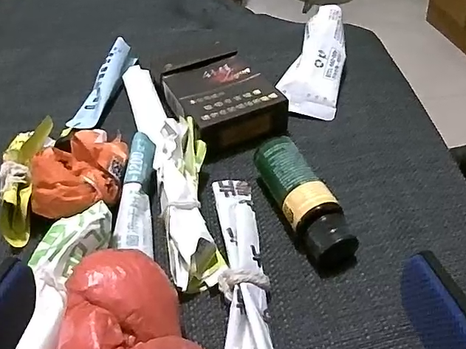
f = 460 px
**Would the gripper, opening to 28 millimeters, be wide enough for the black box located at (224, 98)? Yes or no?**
No.

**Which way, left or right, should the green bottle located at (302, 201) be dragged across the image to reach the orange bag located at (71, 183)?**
left

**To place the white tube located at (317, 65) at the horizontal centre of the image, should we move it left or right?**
left

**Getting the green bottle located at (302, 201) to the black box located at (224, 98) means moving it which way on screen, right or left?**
left

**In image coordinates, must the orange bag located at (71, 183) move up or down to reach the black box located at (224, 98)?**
up

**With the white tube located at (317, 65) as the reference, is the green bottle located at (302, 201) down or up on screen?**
down

